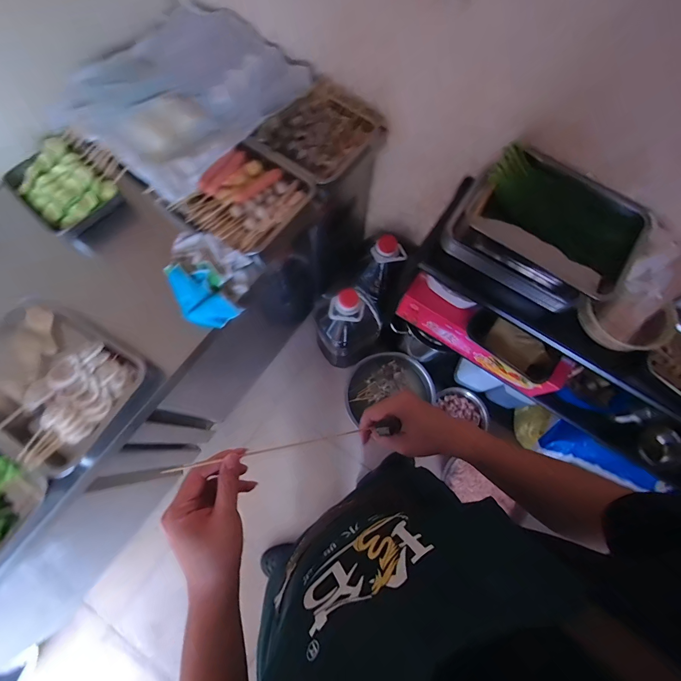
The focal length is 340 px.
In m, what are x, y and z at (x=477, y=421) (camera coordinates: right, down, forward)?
(0.626, 0.370, 1.540)

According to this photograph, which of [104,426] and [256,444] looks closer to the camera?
[104,426]

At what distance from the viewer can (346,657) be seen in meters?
0.257

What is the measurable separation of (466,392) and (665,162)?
42.10 inches

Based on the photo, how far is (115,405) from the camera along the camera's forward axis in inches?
27.74

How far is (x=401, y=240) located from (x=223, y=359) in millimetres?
877

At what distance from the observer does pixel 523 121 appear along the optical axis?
915 mm

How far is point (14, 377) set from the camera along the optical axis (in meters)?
0.718

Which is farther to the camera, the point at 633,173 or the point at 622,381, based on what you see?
the point at 622,381

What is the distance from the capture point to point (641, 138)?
23.69 inches

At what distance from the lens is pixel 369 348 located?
5.343ft

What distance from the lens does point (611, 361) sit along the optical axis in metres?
0.831

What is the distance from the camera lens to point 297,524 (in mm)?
1432

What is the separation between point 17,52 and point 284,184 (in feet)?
5.848

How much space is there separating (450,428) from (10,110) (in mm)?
2460

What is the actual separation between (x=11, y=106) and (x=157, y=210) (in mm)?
1450

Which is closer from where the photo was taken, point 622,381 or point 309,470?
point 622,381

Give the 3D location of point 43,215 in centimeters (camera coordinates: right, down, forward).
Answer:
(-71.9, -30.3, 81.8)

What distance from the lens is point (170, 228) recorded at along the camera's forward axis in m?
1.009

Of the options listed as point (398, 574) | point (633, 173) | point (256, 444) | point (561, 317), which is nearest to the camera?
point (398, 574)

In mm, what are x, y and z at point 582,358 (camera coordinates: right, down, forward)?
(600, 44, 838)

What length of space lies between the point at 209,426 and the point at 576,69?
4.792 feet

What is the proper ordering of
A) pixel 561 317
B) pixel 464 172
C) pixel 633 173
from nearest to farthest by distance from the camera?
pixel 633 173 → pixel 561 317 → pixel 464 172
